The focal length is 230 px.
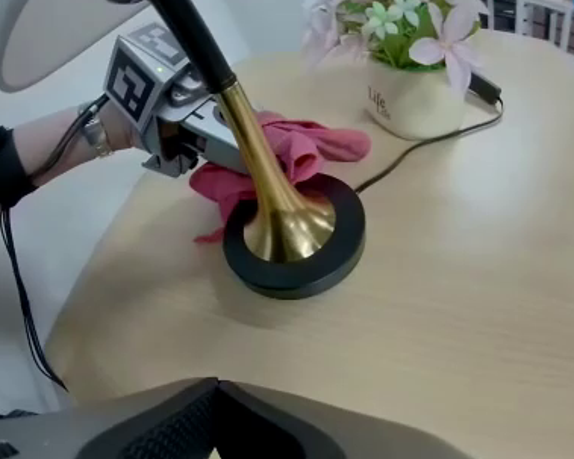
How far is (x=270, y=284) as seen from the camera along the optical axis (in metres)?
0.178

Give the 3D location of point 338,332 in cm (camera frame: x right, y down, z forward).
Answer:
(4.1, 7.5, 16.4)

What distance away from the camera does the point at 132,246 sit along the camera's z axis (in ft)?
0.958

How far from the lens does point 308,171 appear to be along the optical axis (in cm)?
20.9

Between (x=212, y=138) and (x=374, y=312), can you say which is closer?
(x=374, y=312)

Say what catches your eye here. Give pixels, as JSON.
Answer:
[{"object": "tabletop", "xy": [530, 274]}, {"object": "worktop", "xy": [500, 274]}]

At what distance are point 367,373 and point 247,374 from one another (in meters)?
0.090

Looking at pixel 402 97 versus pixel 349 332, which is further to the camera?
pixel 402 97

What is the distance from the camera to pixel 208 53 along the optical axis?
0.093 meters

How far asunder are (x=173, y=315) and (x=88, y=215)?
0.301m

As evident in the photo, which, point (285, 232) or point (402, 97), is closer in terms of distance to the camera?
point (285, 232)

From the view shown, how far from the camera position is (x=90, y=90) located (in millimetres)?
311

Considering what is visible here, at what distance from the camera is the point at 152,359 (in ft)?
0.581

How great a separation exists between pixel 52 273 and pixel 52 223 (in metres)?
0.090

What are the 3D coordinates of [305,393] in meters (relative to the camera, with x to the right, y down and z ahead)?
(0.019, 0.115, 0.141)

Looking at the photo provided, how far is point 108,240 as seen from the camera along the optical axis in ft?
1.066

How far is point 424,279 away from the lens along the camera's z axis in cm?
17.3

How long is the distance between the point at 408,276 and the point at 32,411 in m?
0.613
